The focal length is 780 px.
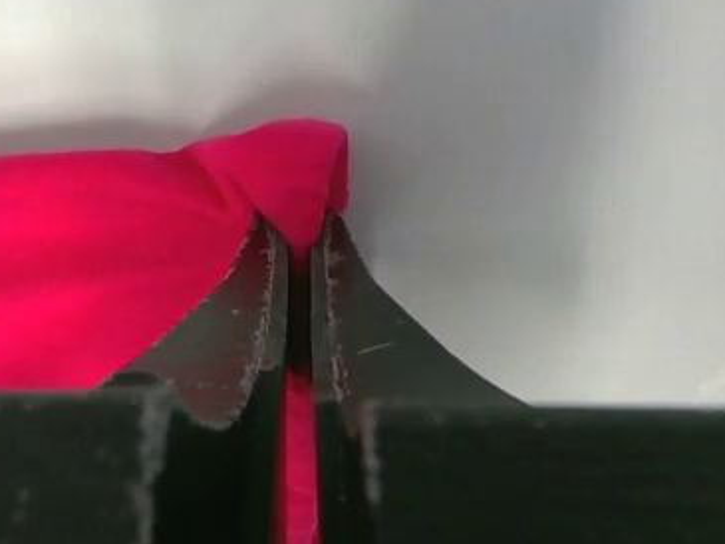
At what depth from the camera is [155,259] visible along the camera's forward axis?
6.47 inches

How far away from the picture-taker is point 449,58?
15.3 centimetres

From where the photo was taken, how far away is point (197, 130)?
0.554 ft

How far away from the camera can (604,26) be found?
145mm

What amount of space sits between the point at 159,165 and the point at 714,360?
128 mm

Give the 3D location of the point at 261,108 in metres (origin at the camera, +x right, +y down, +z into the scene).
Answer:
(-0.023, -0.037, 0.164)

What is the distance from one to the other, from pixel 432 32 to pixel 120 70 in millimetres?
71

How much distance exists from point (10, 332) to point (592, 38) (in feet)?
0.482

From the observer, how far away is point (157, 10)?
15.8 centimetres

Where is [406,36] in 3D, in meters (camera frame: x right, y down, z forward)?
(0.009, -0.049, 0.153)

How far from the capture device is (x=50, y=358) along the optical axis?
0.577 feet

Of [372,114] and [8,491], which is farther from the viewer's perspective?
[372,114]

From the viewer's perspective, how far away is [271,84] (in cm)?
16.1

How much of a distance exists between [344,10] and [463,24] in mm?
25

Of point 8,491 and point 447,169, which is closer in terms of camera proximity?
point 8,491

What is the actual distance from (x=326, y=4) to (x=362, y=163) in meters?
0.035

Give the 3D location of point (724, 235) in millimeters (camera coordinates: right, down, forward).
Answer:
(73, -8, 157)

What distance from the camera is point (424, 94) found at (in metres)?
0.157

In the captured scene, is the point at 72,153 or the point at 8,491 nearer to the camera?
the point at 8,491

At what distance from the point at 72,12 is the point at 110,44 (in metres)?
0.011

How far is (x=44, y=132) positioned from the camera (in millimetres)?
174
